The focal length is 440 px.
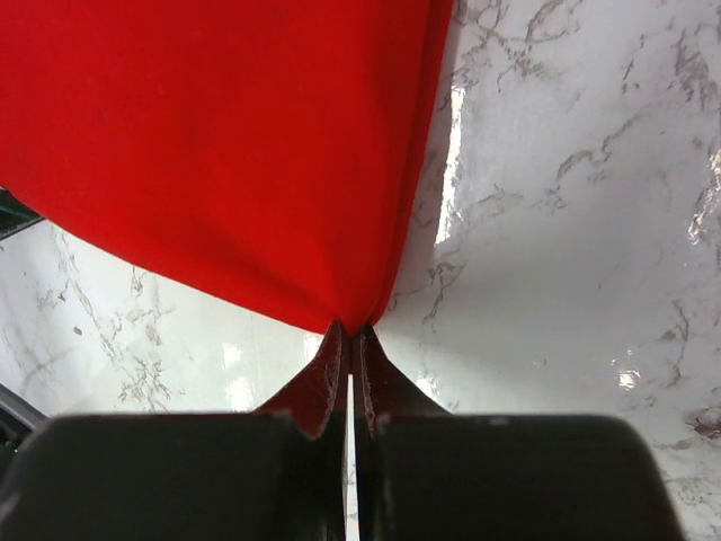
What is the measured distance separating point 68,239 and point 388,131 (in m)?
0.223

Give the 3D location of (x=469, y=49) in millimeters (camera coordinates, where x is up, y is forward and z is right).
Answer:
(55, 108, 27)

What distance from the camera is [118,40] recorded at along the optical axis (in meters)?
0.157

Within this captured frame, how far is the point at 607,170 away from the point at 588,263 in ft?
0.078

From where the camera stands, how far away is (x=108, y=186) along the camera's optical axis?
19.3 cm

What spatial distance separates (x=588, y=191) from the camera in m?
0.106

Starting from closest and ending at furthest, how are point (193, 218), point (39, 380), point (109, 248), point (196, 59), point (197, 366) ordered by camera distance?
1. point (196, 59)
2. point (193, 218)
3. point (109, 248)
4. point (197, 366)
5. point (39, 380)

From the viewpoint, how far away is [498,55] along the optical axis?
0.105 metres

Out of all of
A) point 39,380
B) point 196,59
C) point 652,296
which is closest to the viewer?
point 652,296

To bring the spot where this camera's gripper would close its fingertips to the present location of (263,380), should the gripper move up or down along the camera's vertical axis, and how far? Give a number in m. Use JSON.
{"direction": "down", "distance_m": 0.030}

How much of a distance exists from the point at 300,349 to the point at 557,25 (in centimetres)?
14.1

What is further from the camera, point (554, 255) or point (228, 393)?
point (228, 393)

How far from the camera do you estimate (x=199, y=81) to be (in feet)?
0.485

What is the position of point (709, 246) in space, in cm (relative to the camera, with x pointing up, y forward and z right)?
(0.6, 9.8, 7.9)

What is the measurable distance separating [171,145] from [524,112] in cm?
12.7

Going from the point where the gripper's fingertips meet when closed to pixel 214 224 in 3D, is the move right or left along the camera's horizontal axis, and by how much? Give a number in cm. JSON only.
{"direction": "left", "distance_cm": 5.4}

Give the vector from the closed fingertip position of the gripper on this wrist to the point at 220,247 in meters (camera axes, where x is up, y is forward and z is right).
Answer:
(0.030, 0.025, -0.053)

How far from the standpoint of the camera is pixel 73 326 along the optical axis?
0.299 m

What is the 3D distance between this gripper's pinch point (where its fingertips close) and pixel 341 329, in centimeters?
1.5

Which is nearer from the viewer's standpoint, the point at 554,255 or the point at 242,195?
the point at 554,255

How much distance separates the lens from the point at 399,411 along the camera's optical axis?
0.251ft

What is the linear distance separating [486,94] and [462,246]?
0.137ft

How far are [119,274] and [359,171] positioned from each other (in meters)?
0.172

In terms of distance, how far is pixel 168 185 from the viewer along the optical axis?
0.575ft

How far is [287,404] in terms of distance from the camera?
0.265ft

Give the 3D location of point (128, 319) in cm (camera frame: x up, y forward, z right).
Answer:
(-2.8, 25.3, -13.3)

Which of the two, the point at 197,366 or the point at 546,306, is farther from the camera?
the point at 197,366
